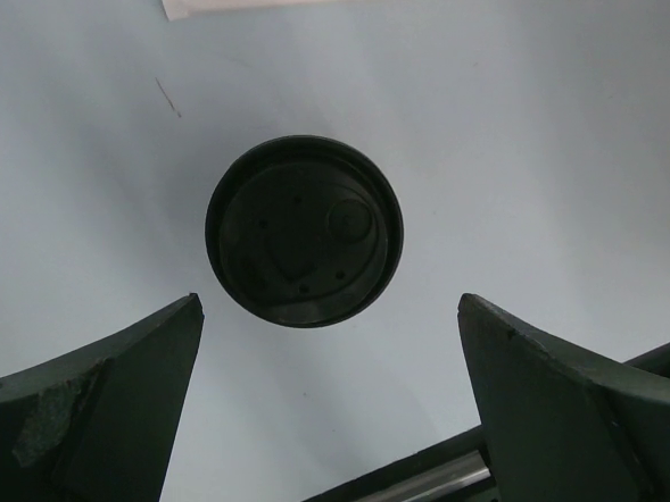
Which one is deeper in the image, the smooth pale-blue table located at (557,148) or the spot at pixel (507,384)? the smooth pale-blue table located at (557,148)
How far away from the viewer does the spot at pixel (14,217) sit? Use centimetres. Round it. about 28 centimetres
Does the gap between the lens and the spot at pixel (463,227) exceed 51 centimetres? no
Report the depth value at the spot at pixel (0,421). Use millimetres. about 60 millimetres
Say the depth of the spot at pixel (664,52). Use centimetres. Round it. about 27 centimetres
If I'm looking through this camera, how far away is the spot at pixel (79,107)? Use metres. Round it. about 0.26 metres
